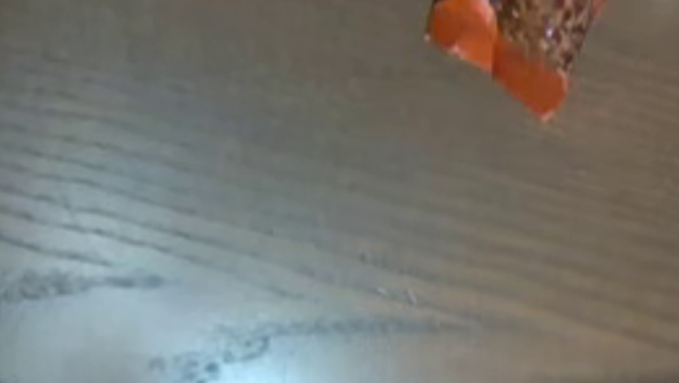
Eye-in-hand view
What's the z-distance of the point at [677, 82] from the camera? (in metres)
0.291 metres
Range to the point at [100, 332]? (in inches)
11.3 inches
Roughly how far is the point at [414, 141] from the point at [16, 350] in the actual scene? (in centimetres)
15.1 centimetres
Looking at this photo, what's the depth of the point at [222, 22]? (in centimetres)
26.7 centimetres
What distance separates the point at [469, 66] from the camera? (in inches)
11.0 inches
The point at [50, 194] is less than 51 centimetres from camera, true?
yep
